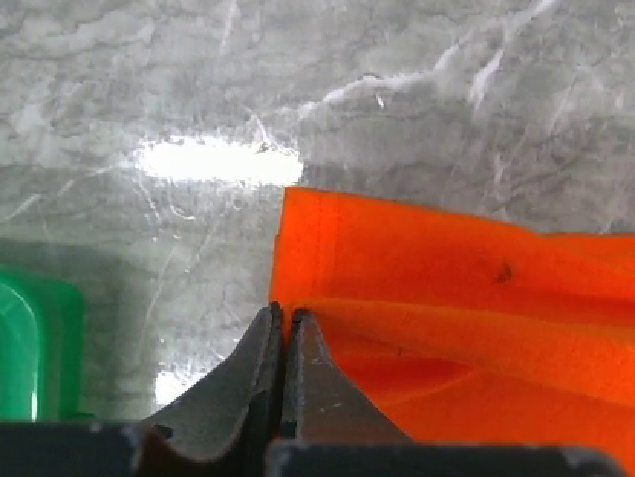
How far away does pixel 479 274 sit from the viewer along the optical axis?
183 millimetres

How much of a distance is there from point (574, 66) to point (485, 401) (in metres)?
0.124

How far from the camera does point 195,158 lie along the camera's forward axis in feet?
0.740

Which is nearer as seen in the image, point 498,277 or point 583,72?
point 498,277

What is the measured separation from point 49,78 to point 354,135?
116 mm

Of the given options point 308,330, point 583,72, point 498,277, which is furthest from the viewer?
point 583,72

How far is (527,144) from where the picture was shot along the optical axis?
0.222 m

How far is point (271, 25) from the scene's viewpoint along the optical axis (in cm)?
22.0

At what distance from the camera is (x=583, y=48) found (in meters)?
0.217

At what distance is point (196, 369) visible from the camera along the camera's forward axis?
0.769ft

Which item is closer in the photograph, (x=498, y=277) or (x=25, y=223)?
(x=498, y=277)

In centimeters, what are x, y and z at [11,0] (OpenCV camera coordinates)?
(-11.3, -8.8, 22.1)

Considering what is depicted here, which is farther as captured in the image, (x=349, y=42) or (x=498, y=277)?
(x=349, y=42)

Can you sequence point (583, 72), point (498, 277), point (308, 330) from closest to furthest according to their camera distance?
1. point (308, 330)
2. point (498, 277)
3. point (583, 72)

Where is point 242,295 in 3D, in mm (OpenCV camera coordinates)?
(-29, 22, 231)

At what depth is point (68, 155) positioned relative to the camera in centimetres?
22.7

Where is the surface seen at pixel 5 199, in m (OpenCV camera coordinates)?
(-0.120, -0.015, 0.229)

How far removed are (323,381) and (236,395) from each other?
0.015 meters

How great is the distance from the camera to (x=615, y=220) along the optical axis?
22.3 cm

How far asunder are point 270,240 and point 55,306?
81 mm

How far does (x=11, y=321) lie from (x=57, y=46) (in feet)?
0.360

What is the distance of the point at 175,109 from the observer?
0.224 m

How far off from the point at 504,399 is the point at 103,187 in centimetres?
16.3
